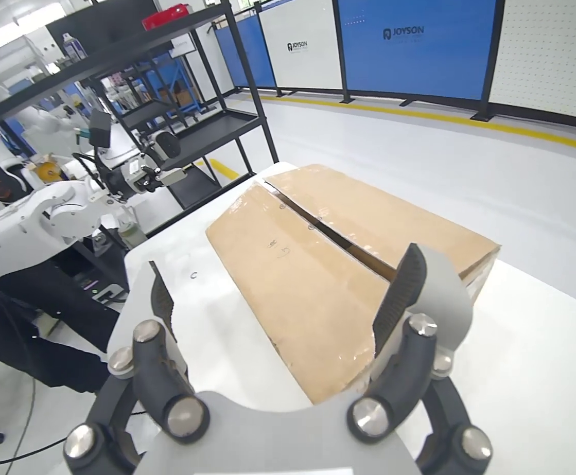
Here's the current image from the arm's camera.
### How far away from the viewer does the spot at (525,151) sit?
~1.4m.

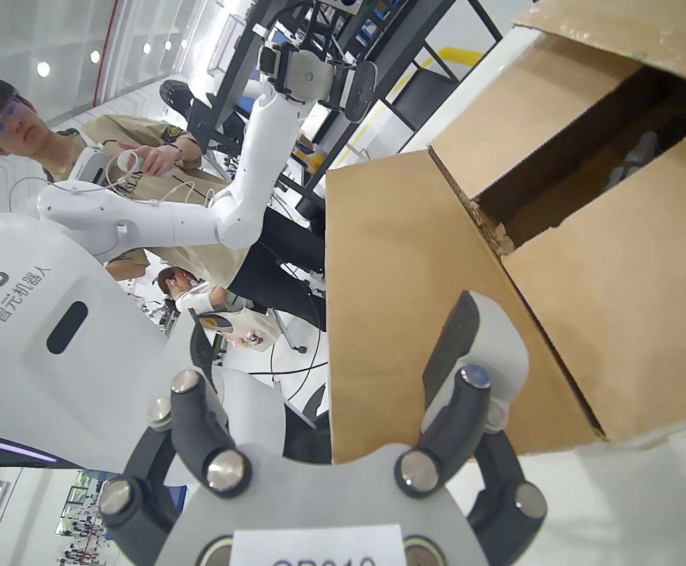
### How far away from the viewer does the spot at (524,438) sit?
~0.1m.

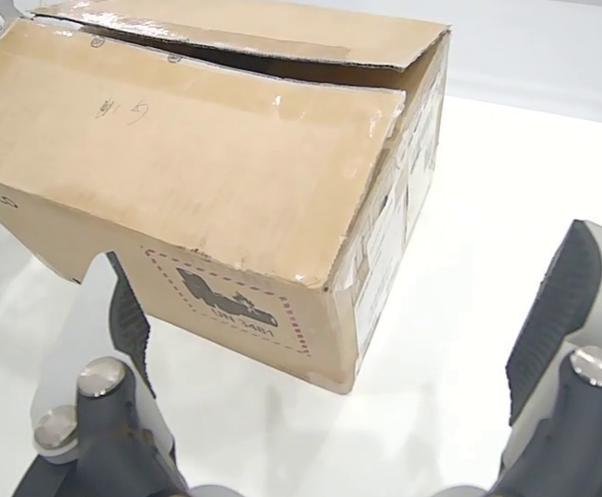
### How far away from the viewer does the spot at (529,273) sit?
~0.4m.

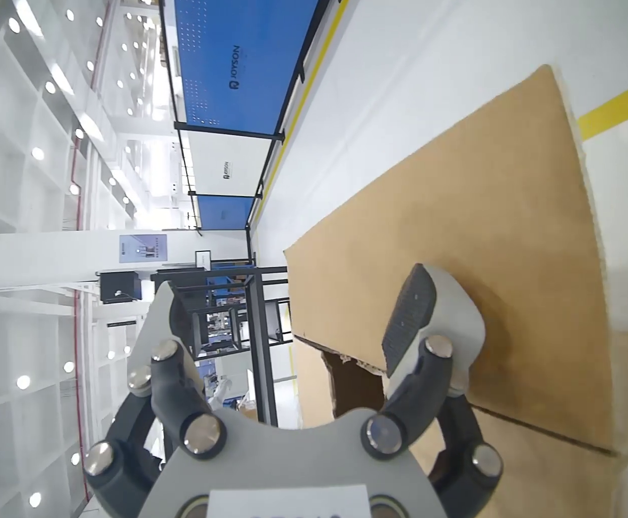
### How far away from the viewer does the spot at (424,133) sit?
~1.1m.

